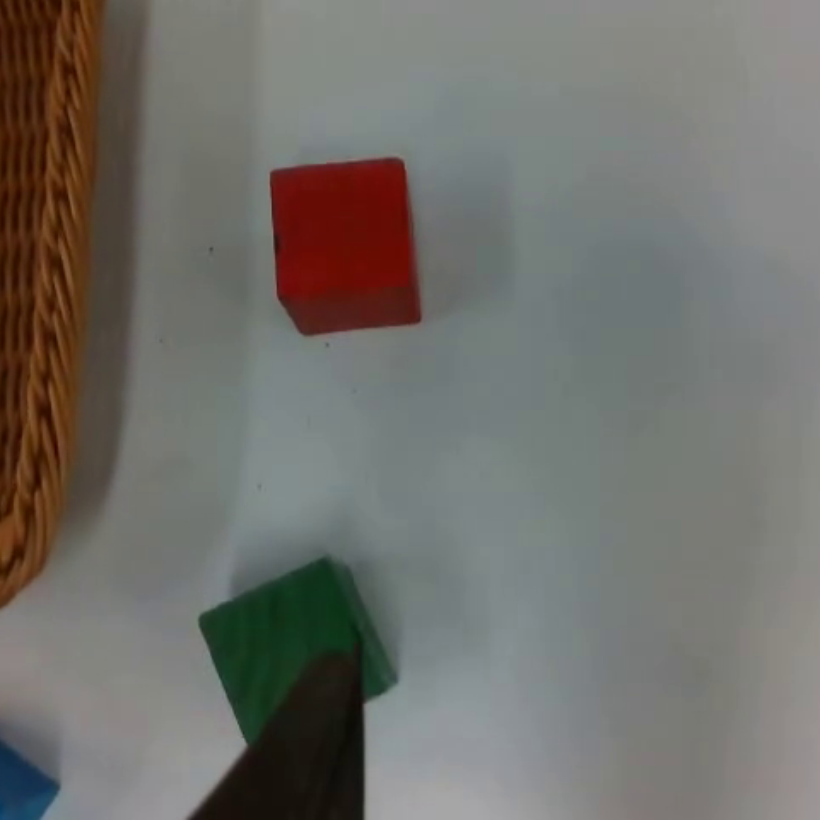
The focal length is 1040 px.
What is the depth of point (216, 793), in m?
0.09
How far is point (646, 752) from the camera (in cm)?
37.7
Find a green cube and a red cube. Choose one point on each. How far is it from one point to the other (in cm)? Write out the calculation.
Green cube: at (308, 614), depth ≈ 34.6 cm
Red cube: at (342, 214), depth ≈ 37.0 cm
Gap across the image ≈ 13.9 cm
Depth gap = 37.0 - 34.6 = 2.4 cm
Straight-line distance = sqrt(gap across the image^2 + depth gap^2) = sqrt(13.9^2 + 2.4^2) = 14.1 cm
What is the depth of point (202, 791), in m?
0.39
